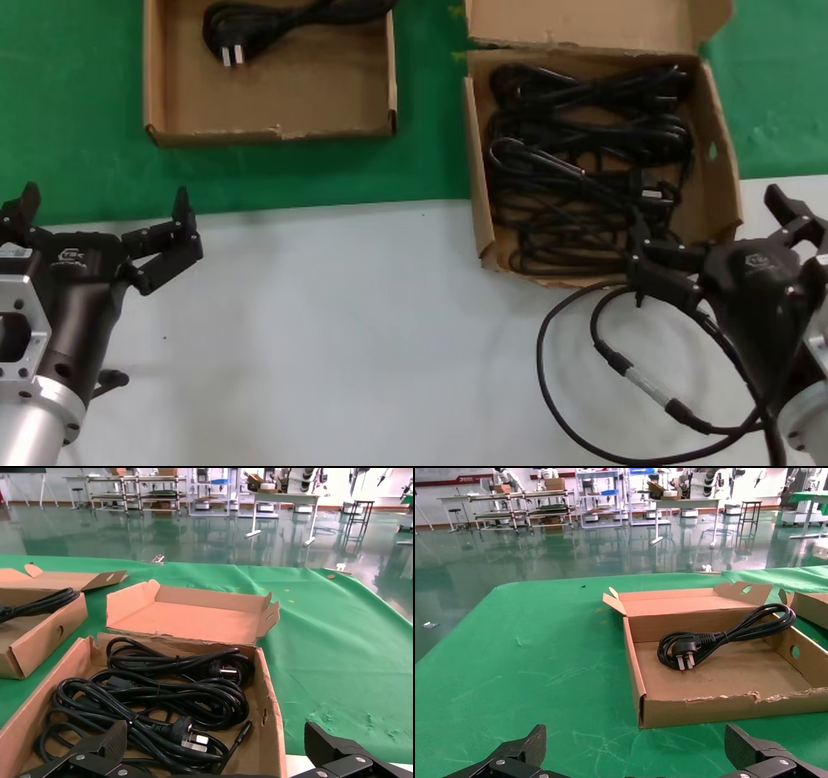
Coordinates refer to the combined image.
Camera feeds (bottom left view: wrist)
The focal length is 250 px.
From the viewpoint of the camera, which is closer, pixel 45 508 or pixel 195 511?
pixel 195 511

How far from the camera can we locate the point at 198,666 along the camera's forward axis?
1.032ft

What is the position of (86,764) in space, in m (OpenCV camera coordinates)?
(-0.046, 0.053, 0.094)

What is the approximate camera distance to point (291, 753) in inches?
9.94

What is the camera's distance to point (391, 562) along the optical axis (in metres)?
2.802

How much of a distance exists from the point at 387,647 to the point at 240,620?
23.7 cm

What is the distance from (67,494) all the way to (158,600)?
6.144 m

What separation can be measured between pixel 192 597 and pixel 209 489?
4.732 meters

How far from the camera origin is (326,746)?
115 millimetres

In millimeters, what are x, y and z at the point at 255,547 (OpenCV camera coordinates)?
(613, -977, 3223)

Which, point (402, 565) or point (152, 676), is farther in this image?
point (402, 565)

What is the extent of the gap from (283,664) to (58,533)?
4485 mm

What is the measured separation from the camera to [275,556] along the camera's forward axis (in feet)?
9.679

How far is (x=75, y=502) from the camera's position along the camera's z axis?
5.265 m

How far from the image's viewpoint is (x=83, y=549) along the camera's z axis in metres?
3.287

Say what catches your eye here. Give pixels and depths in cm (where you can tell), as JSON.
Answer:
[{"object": "box wall", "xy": [274, 720], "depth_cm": 23.8}, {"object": "cords", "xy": [168, 688]}]

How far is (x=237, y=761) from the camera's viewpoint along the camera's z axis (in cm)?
24.6

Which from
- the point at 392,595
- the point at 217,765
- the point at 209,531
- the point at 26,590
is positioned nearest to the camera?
the point at 217,765
